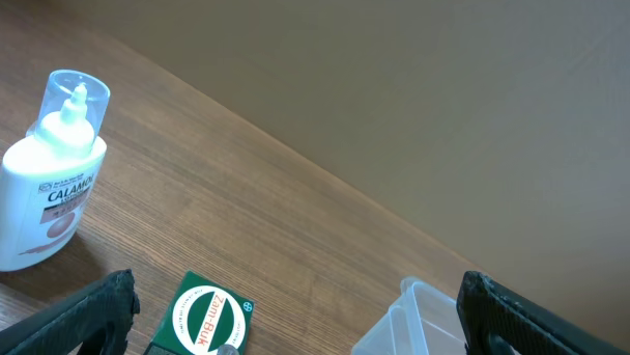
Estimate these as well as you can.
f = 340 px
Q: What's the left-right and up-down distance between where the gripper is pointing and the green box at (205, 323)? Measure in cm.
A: Left by 6.5 cm / down by 12.8 cm.
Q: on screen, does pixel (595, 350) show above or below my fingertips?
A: Below.
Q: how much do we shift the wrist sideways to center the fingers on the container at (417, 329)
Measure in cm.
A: Right by 8.6 cm.
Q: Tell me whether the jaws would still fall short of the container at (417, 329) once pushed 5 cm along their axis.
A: Yes.
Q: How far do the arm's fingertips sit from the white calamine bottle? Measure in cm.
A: Approximately 16.8 cm.
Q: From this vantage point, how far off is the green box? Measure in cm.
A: Approximately 23.5 cm.
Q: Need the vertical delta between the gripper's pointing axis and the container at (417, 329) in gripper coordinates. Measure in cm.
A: Down by 13.9 cm.
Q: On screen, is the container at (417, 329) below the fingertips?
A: Yes.
